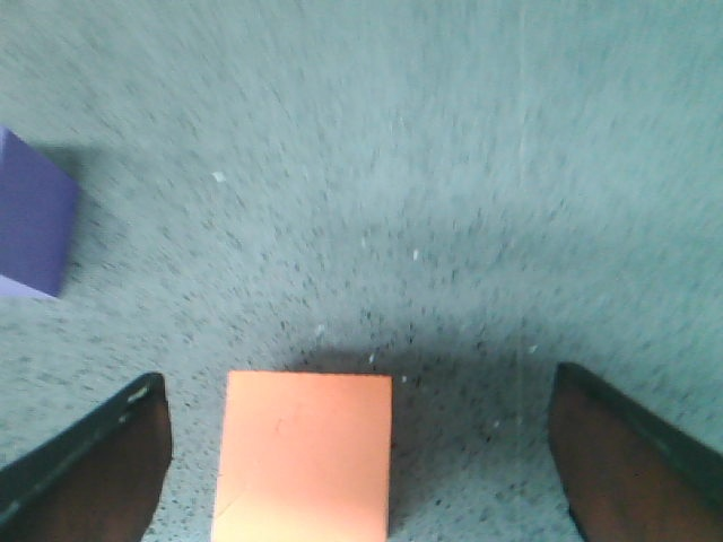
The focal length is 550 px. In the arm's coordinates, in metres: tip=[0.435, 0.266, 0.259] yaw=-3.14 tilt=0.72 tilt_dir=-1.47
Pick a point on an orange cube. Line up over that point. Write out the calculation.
Orange cube: pixel (306, 453)
Going straight down, the gripper lands at: (391, 431)
Gap right in the image ~ -0.028 m
Gap up in the image ~ -0.006 m
Image right, in the arm's axes = (cos(yaw), sin(yaw)) = (cos(-3.14), sin(-3.14)) = (-1.000, -0.002)
Image up, in the arm's axes = (-sin(yaw), cos(yaw)) = (0.002, -1.000)
Move = gap right * image right + gap up * image up = -0.028 * (-1.000, -0.002) + (-0.006) * (0.002, -1.000) = (0.028, 0.006) m
Goal = tip + move = (0.435, 0.266) + (0.028, 0.006) = (0.463, 0.272) m
Distance to move = sqrt(0.028**2 + 0.006**2) = 0.029 m
Already lined up (within 0.02 m)? 0.029 >= 0.02, so no
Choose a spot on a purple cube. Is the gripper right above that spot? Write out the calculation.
Purple cube: pixel (32, 226)
Going straight down, the gripper lands at: (391, 431)
Gap right in the image ~ -0.157 m
Gap up in the image ~ 0.092 m
Image right, in the arm's axes = (cos(yaw), sin(yaw)) = (cos(-3.14), sin(-3.14)) = (-1.000, -0.002)
Image up, in the arm's axes = (-sin(yaw), cos(yaw)) = (0.002, -1.000)
Move = gap right * image right + gap up * image up = -0.157 * (-1.000, -0.002) + 0.092 * (0.002, -1.000) = (0.157, -0.092) m
Goal = tip + move = (0.435, 0.266) + (0.157, -0.092) = (0.592, 0.174) m
Distance to move = sqrt(0.157**2 + (-0.092)**2) = 0.182 m
Lined up (within 0.02 m)? 0.182 >= 0.02, so no
